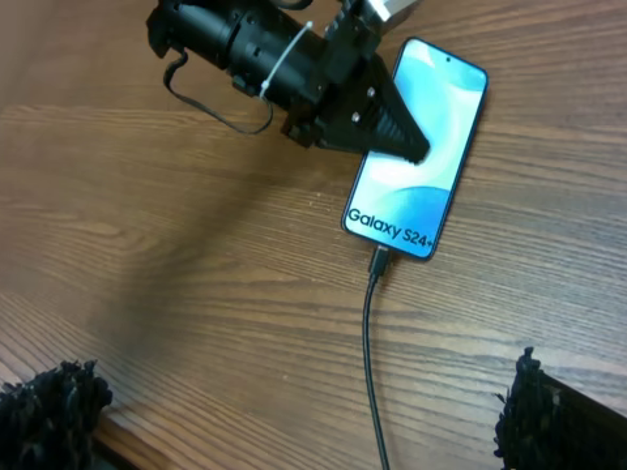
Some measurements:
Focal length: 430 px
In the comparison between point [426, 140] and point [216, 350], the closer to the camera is point [426, 140].
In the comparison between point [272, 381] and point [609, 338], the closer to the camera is point [609, 338].
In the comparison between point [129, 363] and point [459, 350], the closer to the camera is point [459, 350].
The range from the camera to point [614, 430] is seven centimetres.
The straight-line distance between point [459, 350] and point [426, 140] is sixteen centimetres.
